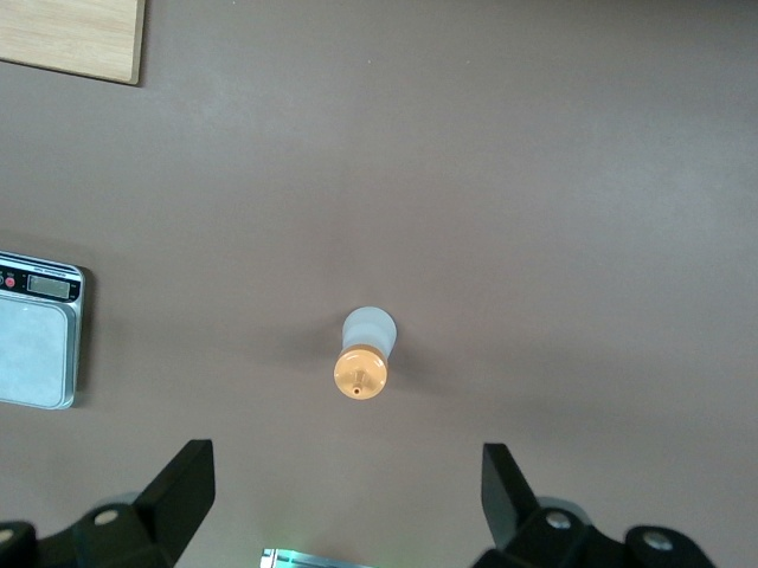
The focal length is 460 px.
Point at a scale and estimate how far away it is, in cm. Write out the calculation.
Position in the image: (40, 290)
Edge pixels: (42, 260), (42, 407)
Span in pixels = 407 - 260 = 147 px
Real span ≈ 19.6 cm
Depth = focal length · real span / span in pixels = 460 · 19.6 / 147 = 61.3 cm
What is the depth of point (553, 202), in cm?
57.2
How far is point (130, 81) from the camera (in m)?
0.559
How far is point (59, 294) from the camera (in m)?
0.594
